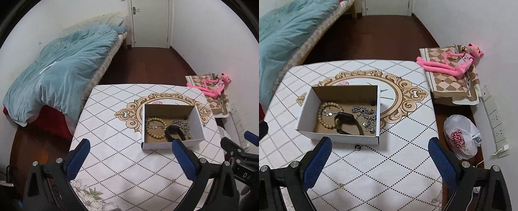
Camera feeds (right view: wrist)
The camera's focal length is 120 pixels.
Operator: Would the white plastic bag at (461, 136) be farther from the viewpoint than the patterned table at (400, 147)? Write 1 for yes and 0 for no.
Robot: 1
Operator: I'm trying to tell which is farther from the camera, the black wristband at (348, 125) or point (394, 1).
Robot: point (394, 1)
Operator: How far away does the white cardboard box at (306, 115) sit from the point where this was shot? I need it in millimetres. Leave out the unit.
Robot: 246
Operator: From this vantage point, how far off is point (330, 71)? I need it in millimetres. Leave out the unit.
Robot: 393
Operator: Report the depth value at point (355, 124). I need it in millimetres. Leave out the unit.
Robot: 295
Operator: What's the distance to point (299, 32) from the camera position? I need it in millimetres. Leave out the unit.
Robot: 450
